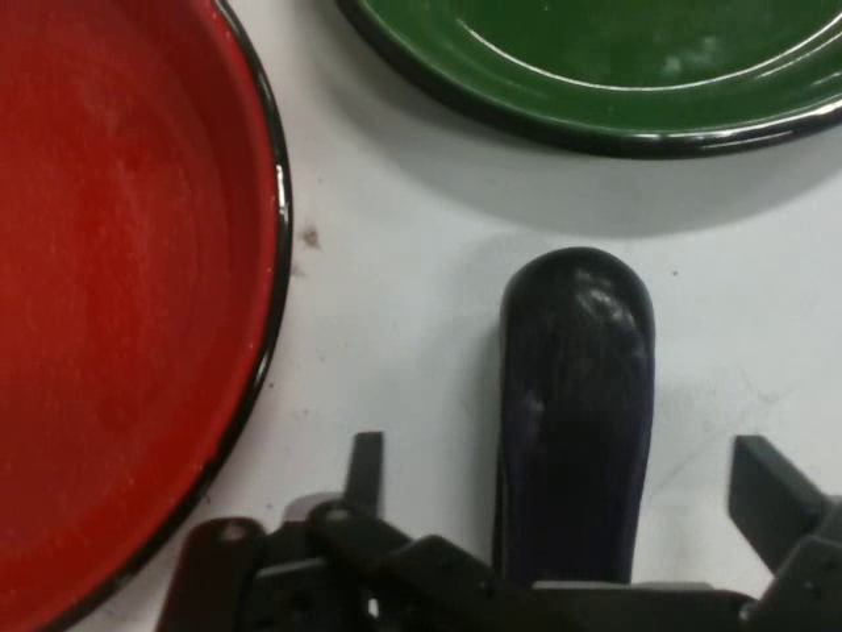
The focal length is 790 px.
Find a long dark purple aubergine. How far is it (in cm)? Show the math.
Location: (576, 335)
Edge pixels: (501, 415), (651, 420)
Size in the image = sqrt((651 - 501)^2 + (420 - 415)^2) = 150 px
Real size: about 3.6 cm
Distance = focal length * real size / size in the image = 790 * 3.6 / 150 = 19.0 cm
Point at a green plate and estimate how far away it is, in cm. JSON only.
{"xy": [621, 78], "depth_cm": 24.5}
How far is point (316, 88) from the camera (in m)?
0.26
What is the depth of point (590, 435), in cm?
19.1
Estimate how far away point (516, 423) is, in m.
0.20
